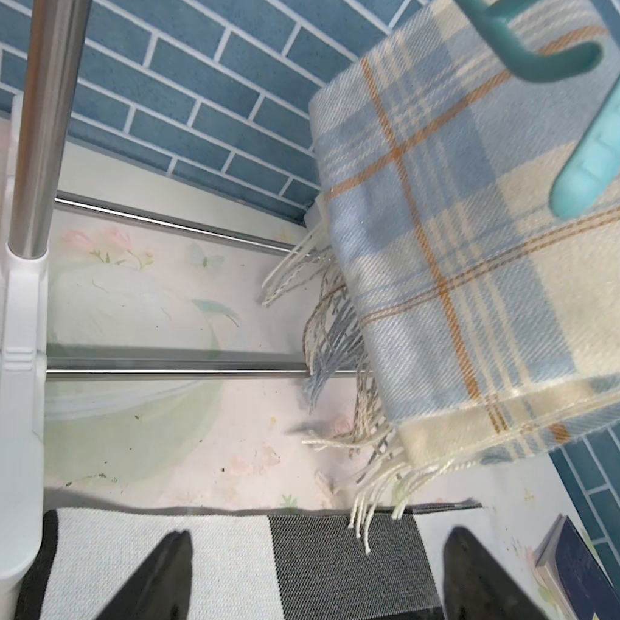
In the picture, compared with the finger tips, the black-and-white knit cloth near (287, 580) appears lower.
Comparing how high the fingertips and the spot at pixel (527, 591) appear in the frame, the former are higher.
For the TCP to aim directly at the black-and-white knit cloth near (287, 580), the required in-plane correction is 0.9 inches to the left and 9.4 inches down.
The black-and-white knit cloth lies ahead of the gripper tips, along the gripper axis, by 5.2 inches.
